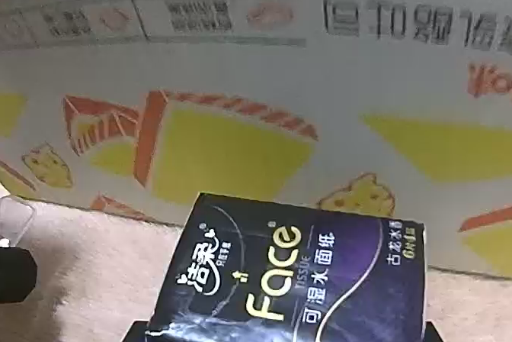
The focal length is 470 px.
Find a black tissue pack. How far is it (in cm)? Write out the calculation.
Position in the image: (274, 296)
Edge pixels: (164, 281), (423, 316)
Size in the image = √((423 - 164)² + (316 - 281)²) = 261 px
Physical size ≈ 6.2 cm
Distance from the camera = focal length × physical size / size in the image = 470 × 6.2 / 261 = 11.2 cm
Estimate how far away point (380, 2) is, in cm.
8.8
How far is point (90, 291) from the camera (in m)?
0.172
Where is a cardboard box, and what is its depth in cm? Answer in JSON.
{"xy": [321, 75], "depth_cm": 10.9}
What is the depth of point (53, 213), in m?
0.200
